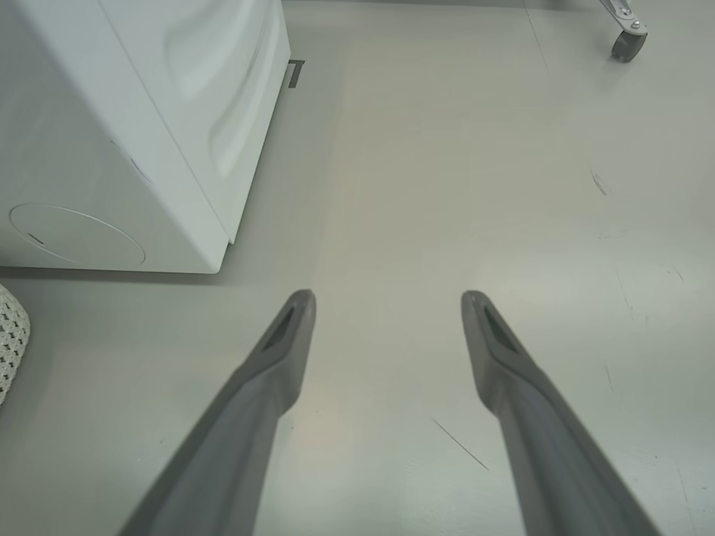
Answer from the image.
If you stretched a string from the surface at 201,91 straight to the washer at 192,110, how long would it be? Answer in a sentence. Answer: A straight line from the surface at 201,91 to the washer at 192,110 would be 2.5 cm long.
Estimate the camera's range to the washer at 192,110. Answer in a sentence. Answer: As far as I can tell, the washer at 192,110 is 31.9 cm from the camera.
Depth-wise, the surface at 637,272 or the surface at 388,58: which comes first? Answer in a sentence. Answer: Depth-wise, of the surface at 637,272 and the surface at 388,58, the nearer is the surface at 637,272.
